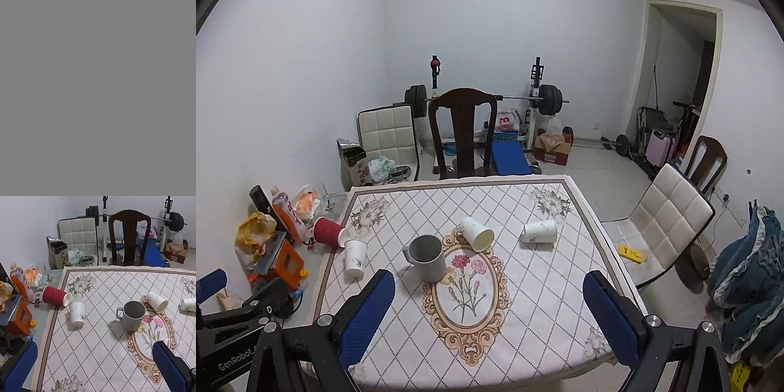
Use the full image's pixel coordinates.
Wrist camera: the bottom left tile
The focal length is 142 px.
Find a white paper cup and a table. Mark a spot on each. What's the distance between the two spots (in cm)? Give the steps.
White paper cup: pixel (77, 314), depth: about 55.4 cm
Table: pixel (107, 374), depth: about 44.3 cm
Difference in the image plane: about 23.1 cm
Depth difference = 55.4 - 44.3 = 11.1 cm
Total distance = sqrt(difference in the image plane^2 + depth difference^2) = sqrt(23.1^2 + 11.1^2) = 25.6 cm
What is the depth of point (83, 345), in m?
0.524
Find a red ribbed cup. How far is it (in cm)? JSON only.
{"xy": [55, 295], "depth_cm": 61.6}
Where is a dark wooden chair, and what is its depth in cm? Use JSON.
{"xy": [129, 236], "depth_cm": 125.2}
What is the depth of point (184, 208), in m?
1.729
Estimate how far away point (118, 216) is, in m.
1.134
